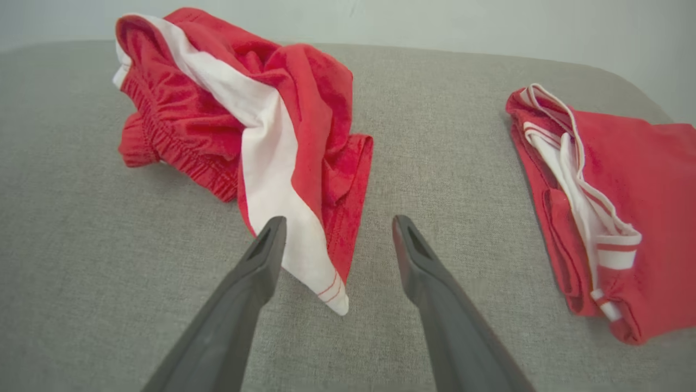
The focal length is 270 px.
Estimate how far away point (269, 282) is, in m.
0.084
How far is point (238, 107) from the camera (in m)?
0.142
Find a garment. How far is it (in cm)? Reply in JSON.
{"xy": [242, 99], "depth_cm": 14.0}
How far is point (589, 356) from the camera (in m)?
0.137
